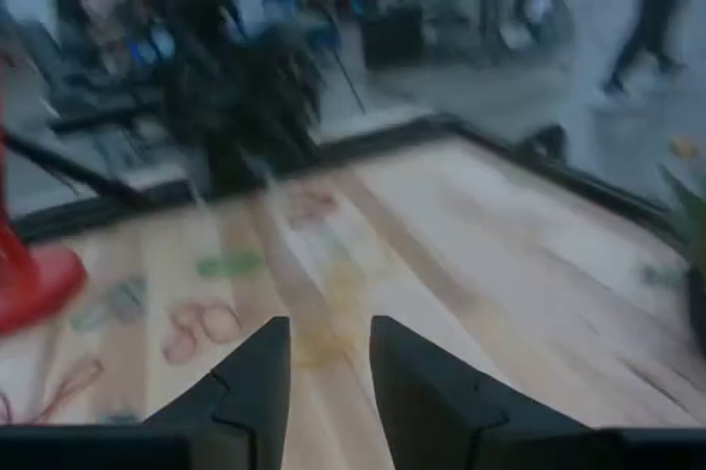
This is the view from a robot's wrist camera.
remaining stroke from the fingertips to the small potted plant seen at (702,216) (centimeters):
19.0
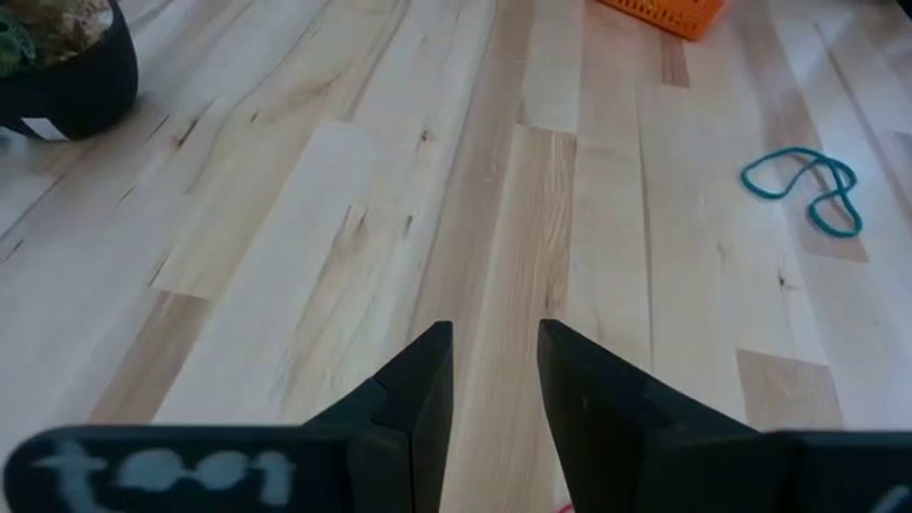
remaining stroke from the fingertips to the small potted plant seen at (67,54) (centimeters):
17.9
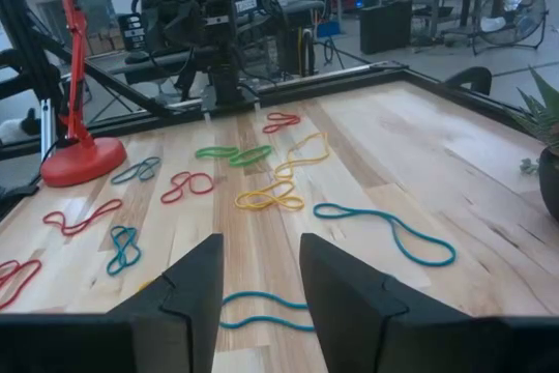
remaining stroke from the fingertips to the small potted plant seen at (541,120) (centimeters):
19.0
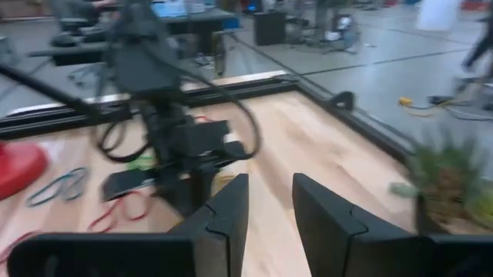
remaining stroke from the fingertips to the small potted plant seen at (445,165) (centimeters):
13.7
